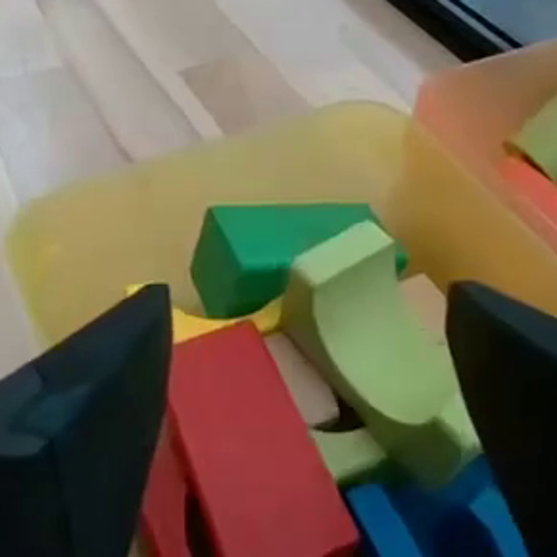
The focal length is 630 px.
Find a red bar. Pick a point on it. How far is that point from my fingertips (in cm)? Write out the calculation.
Where the fingertips would meet: at (306, 322), depth ≈ 10.9 cm
Red bar: at (246, 448), depth ≈ 14.7 cm
Ahead = object depth - fingertip depth = 14.7 - 10.9 = 3.8 cm
Right of the fingertips ≈ -1.0 cm
Down from the fingertips ≈ 3.6 cm
Total distance = √(ahead² + right² + down²) = √(3.8² + (-1.0)² + 3.6²) = 5.3 cm
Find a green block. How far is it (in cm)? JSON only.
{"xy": [275, 244], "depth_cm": 18.3}
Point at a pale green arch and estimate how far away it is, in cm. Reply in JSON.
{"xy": [371, 340], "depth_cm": 16.6}
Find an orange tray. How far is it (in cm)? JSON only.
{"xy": [477, 108], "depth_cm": 23.4}
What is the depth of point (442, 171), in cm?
18.8
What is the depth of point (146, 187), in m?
0.177
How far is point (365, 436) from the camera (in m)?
0.161
